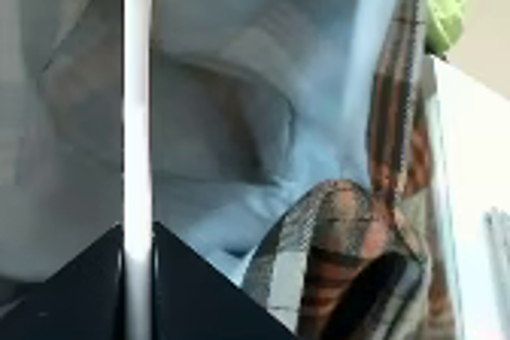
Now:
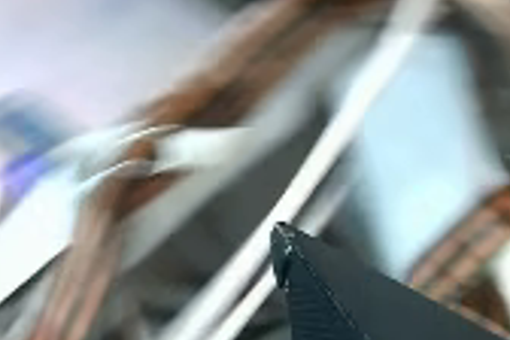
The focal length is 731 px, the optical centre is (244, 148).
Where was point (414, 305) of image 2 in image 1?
on the gripper
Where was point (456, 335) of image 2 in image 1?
on the gripper
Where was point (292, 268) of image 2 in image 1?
on the gripper
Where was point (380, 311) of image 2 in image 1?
on the gripper
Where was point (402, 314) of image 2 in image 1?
on the gripper
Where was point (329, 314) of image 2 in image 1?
on the gripper
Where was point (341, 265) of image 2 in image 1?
on the gripper
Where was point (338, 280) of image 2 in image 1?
on the gripper
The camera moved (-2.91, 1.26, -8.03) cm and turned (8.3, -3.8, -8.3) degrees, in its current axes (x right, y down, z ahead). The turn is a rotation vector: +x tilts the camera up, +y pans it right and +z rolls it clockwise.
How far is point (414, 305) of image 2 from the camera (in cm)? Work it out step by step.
Match in image 1: it moves with the camera, so can't triangulate
Depth by eye: about 12.0 cm
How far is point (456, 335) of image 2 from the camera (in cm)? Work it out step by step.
Match in image 1: it moves with the camera, so can't triangulate
Depth by eye: about 10.9 cm
